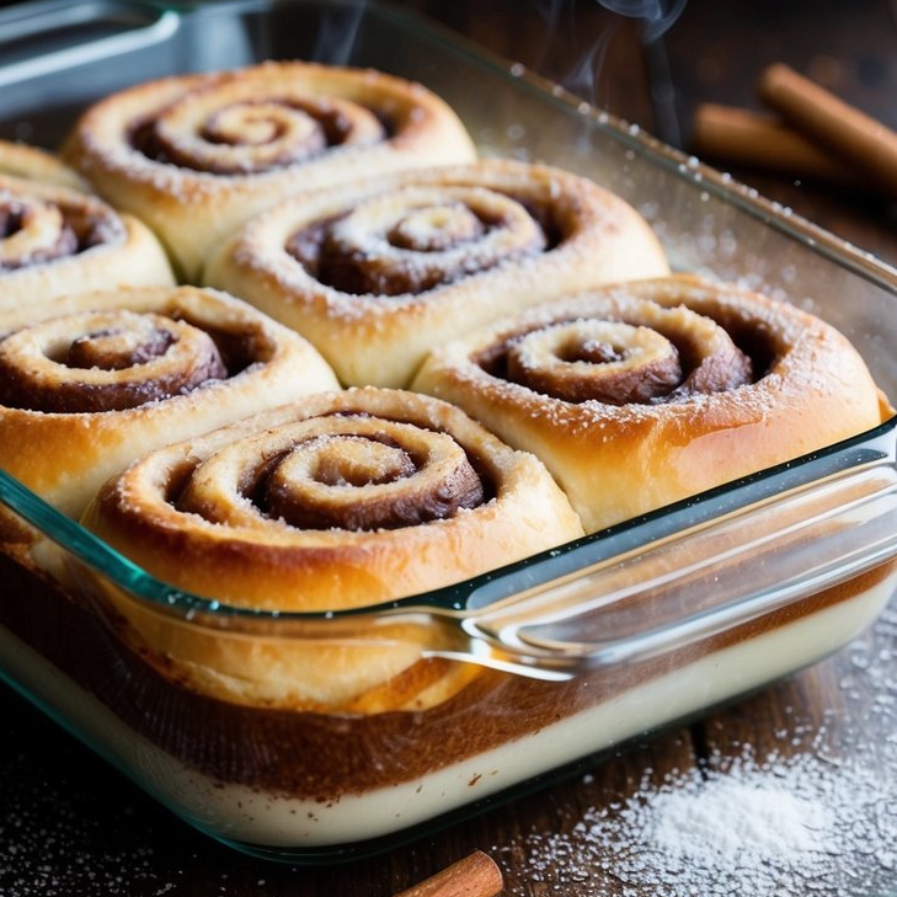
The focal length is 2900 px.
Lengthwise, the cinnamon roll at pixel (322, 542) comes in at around 86 mm.
